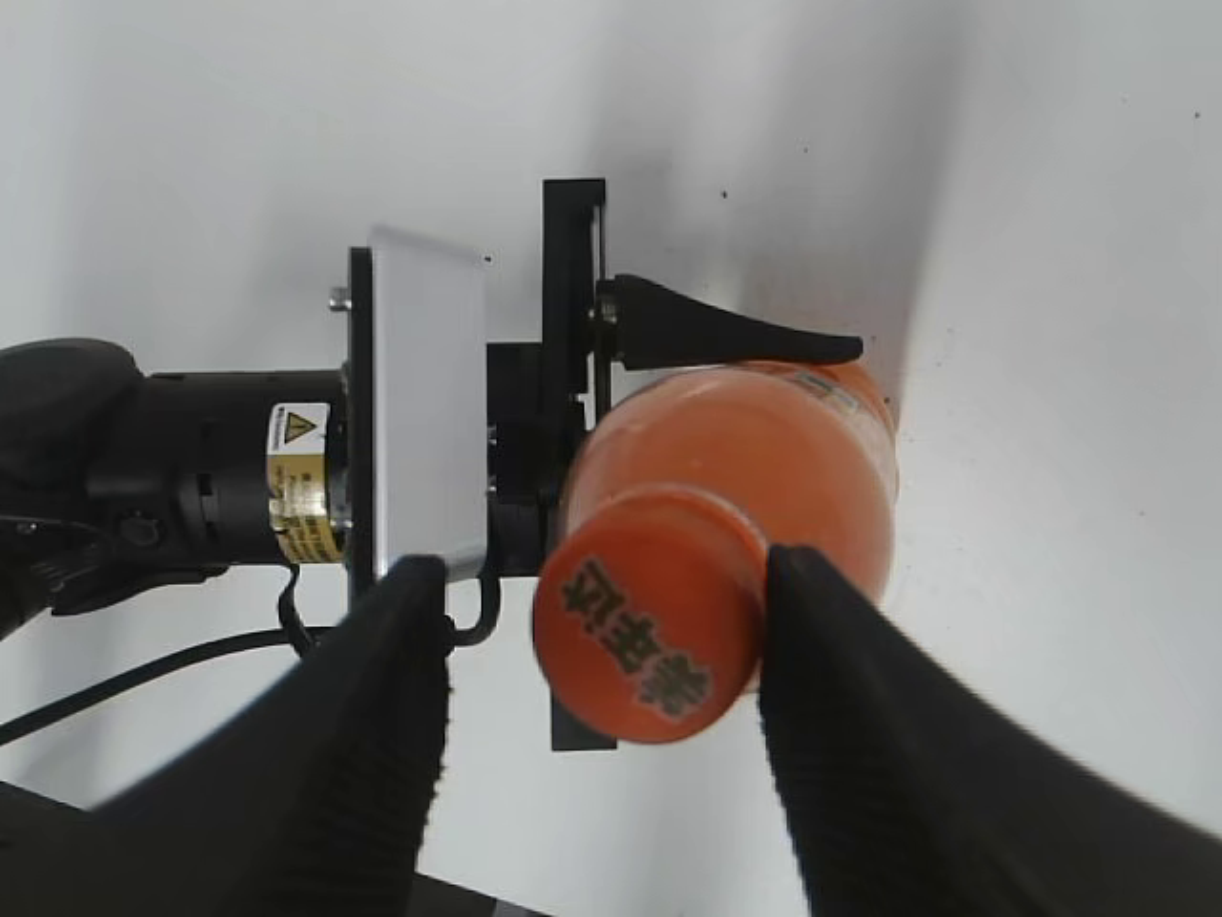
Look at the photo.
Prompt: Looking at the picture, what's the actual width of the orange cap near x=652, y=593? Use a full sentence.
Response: The width across the orange cap near x=652, y=593 works out to 1.1 inches.

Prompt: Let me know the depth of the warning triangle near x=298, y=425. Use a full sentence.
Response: Relative to the camera, the warning triangle near x=298, y=425 sits at a depth of 9.6 inches.

